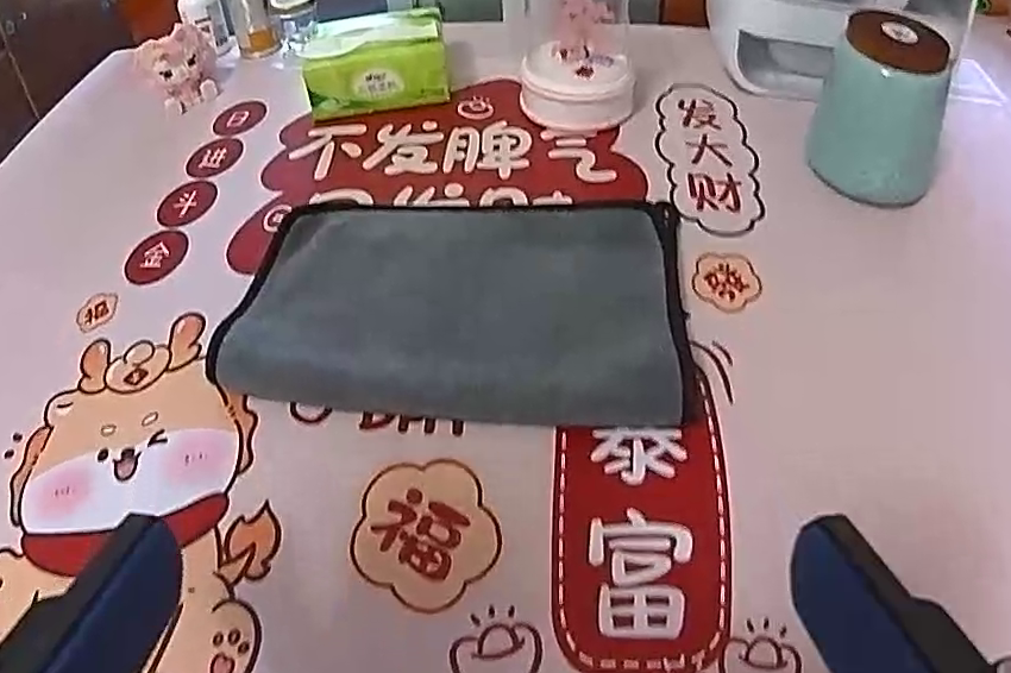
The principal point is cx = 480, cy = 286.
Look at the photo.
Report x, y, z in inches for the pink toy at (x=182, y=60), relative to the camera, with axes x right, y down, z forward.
-12.5, -10.2, 27.0
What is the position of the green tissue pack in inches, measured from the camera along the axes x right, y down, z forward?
-4.5, -8.6, 24.9
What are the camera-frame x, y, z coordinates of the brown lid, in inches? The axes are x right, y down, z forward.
12.1, -8.0, 18.4
